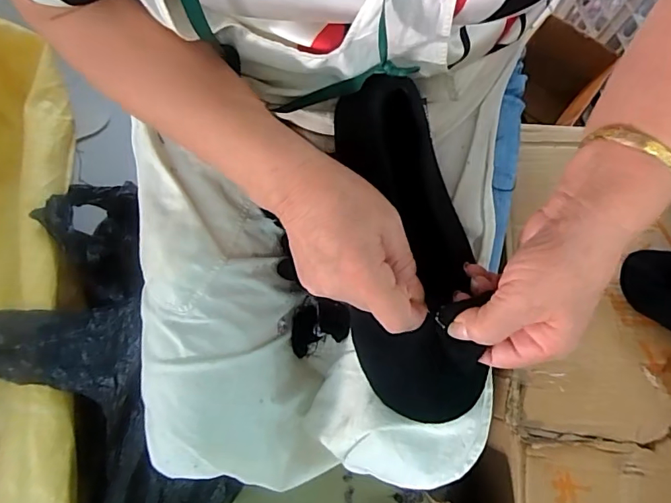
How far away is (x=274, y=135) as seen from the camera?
0.301 metres

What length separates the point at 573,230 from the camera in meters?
0.265

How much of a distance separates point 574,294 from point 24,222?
0.599 meters

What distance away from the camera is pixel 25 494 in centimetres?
50.8

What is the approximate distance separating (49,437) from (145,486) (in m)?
0.154

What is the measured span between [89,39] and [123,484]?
1.239ft

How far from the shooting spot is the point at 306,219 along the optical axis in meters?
0.300

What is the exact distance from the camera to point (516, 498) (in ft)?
1.643

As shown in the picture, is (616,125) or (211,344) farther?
(211,344)

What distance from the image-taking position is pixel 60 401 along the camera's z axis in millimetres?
515

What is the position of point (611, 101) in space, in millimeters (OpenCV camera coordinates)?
(173, -94, 295)

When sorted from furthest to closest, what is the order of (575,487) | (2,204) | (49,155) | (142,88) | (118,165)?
(118,165) → (2,204) → (49,155) → (575,487) → (142,88)

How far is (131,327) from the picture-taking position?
21.49 inches

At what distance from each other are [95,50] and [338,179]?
0.180 metres

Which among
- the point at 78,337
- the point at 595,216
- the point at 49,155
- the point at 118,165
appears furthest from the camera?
the point at 118,165

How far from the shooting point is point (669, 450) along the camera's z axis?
473 millimetres

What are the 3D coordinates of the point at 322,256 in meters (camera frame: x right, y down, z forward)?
(-0.008, 0.003, 0.293)

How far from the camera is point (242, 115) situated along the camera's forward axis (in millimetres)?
307

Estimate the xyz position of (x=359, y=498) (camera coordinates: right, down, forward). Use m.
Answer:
(0.039, 0.394, 0.752)

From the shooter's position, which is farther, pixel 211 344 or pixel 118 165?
pixel 118 165

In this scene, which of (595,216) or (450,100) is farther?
(450,100)

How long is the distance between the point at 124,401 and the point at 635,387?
537 mm

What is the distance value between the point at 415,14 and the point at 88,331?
1.577 ft
